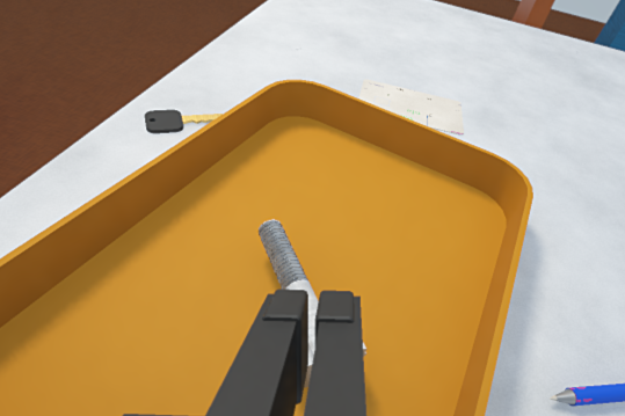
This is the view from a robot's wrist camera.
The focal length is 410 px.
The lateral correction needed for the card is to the right.
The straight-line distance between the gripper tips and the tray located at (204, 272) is 86 mm.
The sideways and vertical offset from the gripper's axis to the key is 104 mm left and 64 mm up.
